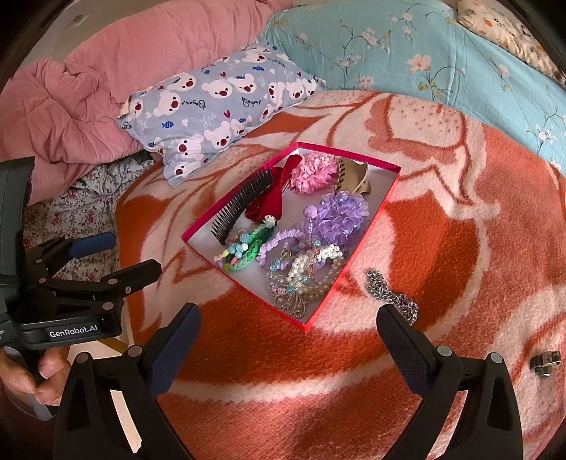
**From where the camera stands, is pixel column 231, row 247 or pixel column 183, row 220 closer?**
Pixel column 231, row 247

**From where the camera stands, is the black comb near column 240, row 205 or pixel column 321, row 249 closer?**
Pixel column 321, row 249

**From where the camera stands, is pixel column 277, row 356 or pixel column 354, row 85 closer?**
Pixel column 277, row 356

